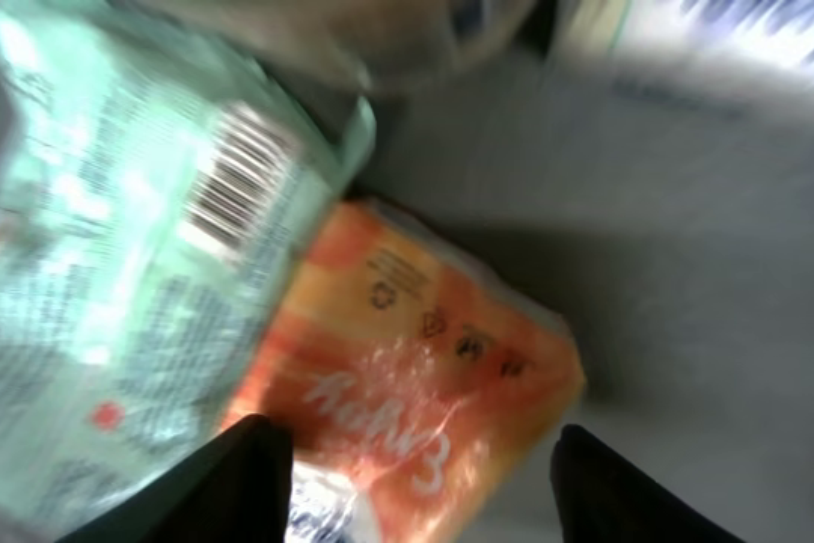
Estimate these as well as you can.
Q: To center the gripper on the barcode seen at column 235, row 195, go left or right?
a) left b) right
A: a
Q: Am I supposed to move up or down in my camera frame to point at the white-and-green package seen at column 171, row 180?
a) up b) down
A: a
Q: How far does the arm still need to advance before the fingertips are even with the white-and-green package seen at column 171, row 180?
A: 2 cm
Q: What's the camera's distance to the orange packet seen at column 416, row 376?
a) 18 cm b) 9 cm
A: b
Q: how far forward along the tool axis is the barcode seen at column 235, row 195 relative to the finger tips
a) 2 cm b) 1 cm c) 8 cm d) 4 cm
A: a
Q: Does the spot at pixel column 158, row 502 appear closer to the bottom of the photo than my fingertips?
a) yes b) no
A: a
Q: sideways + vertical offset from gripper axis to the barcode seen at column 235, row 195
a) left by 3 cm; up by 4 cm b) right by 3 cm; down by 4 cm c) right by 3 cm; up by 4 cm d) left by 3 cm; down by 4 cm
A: a
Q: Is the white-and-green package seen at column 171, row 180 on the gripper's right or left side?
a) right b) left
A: b
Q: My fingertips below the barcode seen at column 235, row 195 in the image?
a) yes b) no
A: a
